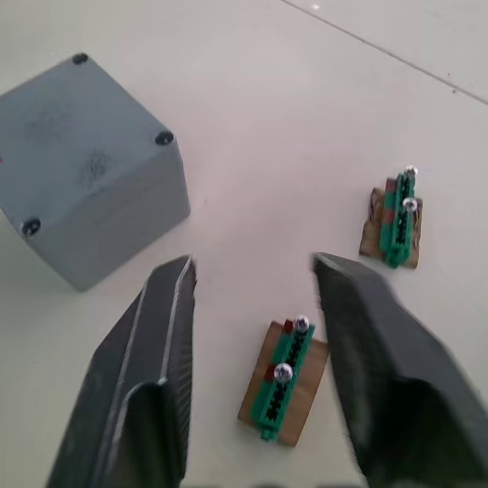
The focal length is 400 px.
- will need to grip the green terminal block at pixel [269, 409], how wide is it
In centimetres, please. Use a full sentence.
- The true width of the green terminal block at pixel [269, 409] is 1.2 centimetres.
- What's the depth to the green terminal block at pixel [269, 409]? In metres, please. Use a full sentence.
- In camera coordinates, the green terminal block at pixel [269, 409] has a depth of 0.156 metres.
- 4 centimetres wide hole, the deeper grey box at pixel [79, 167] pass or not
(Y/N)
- N
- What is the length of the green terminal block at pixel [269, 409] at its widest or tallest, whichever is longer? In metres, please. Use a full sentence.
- Measured end to end, the green terminal block at pixel [269, 409] is approximately 0.049 metres.
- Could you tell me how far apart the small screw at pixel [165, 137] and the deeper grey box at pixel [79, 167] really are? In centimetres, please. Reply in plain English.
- Straight-line distance, the small screw at pixel [165, 137] to the deeper grey box at pixel [79, 167]: 3.6 centimetres.
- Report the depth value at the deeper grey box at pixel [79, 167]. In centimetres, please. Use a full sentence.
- The range from the camera to the deeper grey box at pixel [79, 167] is 16.1 centimetres.
